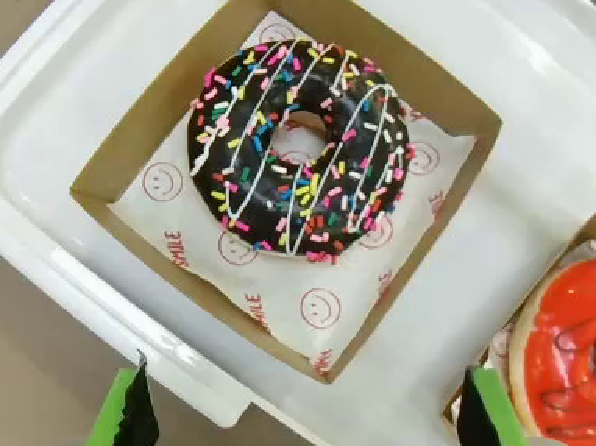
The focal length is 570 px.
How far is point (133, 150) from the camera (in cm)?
22.9
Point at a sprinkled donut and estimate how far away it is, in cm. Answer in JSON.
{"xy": [319, 205], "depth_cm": 21.6}
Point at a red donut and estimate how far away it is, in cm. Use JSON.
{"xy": [585, 398], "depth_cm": 22.1}
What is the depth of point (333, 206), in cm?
21.6
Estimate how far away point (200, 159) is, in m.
0.216
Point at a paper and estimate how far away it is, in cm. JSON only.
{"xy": [309, 304], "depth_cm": 23.2}
